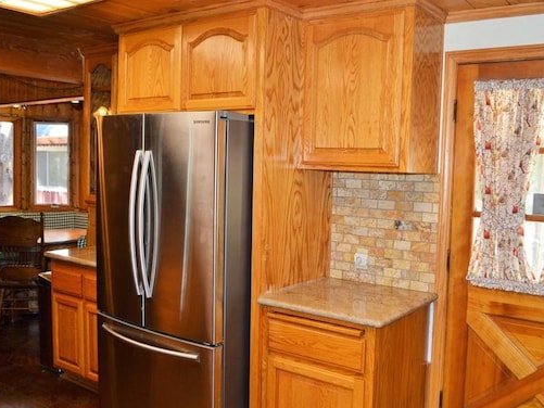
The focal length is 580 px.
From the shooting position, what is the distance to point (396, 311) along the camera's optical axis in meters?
2.53

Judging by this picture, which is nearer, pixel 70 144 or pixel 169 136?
pixel 169 136

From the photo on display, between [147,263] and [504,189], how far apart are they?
175 cm

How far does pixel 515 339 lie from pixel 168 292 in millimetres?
1676

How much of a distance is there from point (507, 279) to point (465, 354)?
0.45 metres

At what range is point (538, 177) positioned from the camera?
2.62 meters

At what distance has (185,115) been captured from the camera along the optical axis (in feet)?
8.77

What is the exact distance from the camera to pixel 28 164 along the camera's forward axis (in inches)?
292

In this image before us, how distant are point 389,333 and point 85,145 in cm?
272

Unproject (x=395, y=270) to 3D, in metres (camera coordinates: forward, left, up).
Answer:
(3.01, -0.65, -0.35)

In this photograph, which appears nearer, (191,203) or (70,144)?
(191,203)

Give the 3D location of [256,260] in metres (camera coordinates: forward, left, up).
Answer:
(2.75, 0.07, -0.27)

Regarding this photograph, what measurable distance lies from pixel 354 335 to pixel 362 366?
13cm

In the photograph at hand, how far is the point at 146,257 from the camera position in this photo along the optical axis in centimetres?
282

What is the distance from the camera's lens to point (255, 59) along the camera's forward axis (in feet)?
8.79

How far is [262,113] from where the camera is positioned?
106 inches

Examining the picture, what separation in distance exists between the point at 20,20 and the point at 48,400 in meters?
2.34

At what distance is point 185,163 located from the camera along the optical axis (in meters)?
2.69

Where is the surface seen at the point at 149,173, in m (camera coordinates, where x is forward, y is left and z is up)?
(2.79, 0.58, 0.15)

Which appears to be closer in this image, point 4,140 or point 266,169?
point 266,169

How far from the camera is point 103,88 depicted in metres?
4.04
